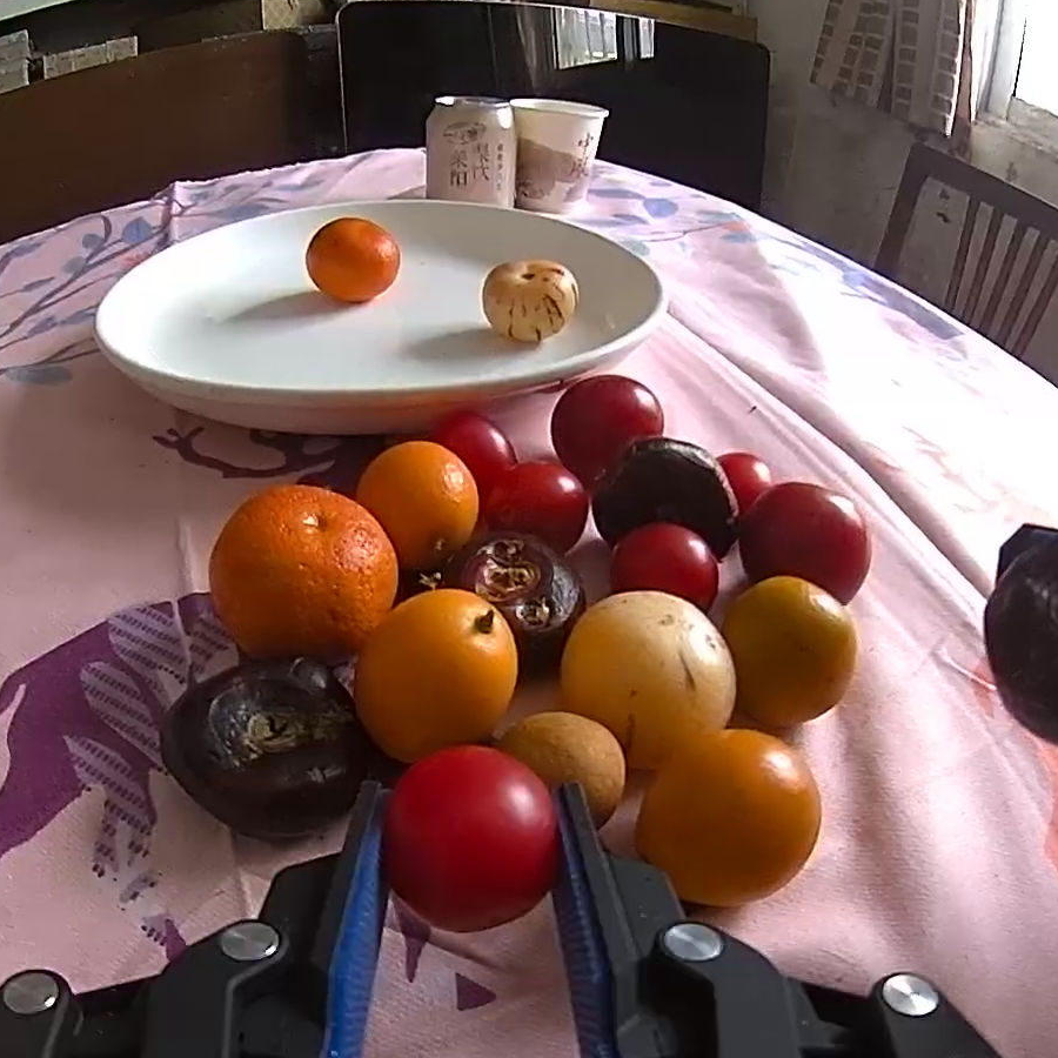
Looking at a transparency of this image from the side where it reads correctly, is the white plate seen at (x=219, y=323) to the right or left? left
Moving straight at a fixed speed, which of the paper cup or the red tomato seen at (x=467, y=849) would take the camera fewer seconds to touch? the red tomato
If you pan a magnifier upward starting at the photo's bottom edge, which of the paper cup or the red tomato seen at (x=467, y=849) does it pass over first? the red tomato
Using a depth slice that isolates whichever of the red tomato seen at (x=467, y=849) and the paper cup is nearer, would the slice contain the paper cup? no
